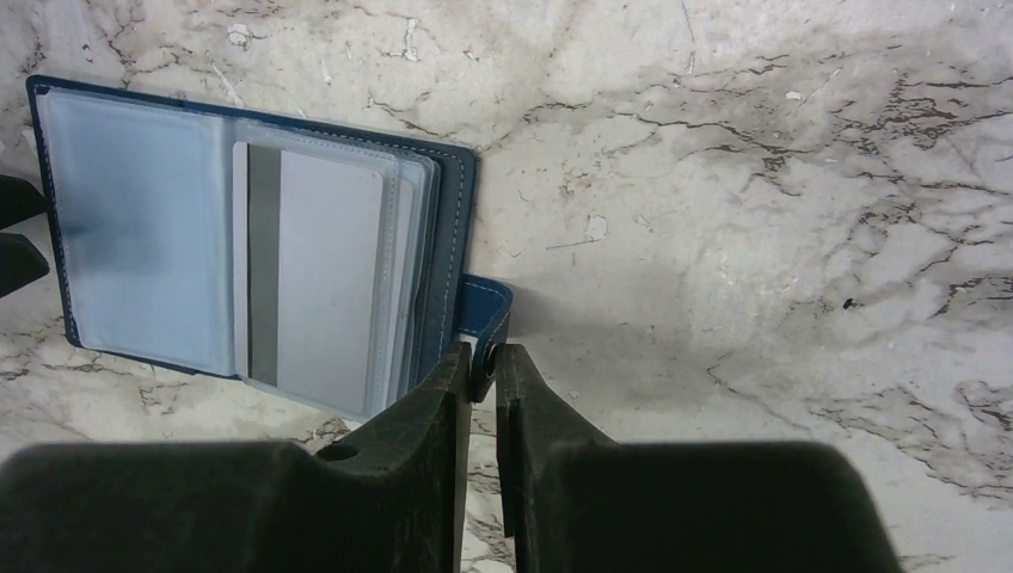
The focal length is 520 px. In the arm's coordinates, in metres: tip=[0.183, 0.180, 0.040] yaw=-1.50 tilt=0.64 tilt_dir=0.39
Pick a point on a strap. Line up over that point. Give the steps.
Strap: at (486, 297)
Going straight down, the gripper lands at: (502, 330)
Error right in the image ≈ -0.006 m
Error up in the image ≈ 0.009 m
Image right, in the arm's axes = (cos(yaw), sin(yaw)) = (cos(-1.50), sin(-1.50)) = (0.071, -0.997)
Image up, in the arm's axes = (-sin(yaw), cos(yaw)) = (0.997, 0.071)
Move = error right × image right + error up × image up = -0.006 × (0.071, -0.997) + 0.009 × (0.997, 0.071) = (0.009, 0.007) m
Target = tip + move = (0.183, 0.180) + (0.009, 0.007) = (0.192, 0.187) m
Length of the move = √(0.009² + 0.007²) = 0.011 m
Lined up before moving (within 0.02 m)? 0.011 < 0.02, so yes
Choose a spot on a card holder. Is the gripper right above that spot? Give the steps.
Card holder: at (258, 229)
Going straight down, the gripper lands at: (502, 330)
Error right in the image ≈ -0.083 m
Error up in the image ≈ 0.031 m
Image right, in the arm's axes = (cos(yaw), sin(yaw)) = (cos(-1.50), sin(-1.50)) = (0.071, -0.997)
Image up, in the arm's axes = (-sin(yaw), cos(yaw)) = (0.997, 0.071)
Move = error right × image right + error up × image up = -0.083 × (0.071, -0.997) + 0.031 × (0.997, 0.071) = (0.025, 0.085) m
Target = tip + move = (0.183, 0.180) + (0.025, 0.085) = (0.208, 0.265) m
Length of the move = √(0.025² + 0.085²) = 0.089 m
Lined up (within 0.02 m)? 0.089 ≥ 0.02, so no
